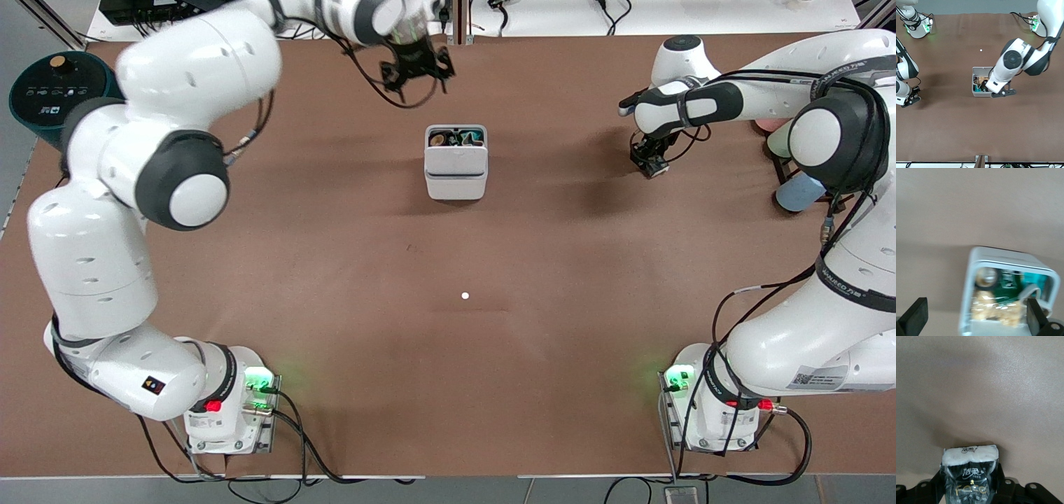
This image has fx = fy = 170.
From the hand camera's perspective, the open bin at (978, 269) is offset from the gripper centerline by 1.6 cm up.
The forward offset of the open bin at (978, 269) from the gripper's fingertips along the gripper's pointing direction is 9.9 cm.
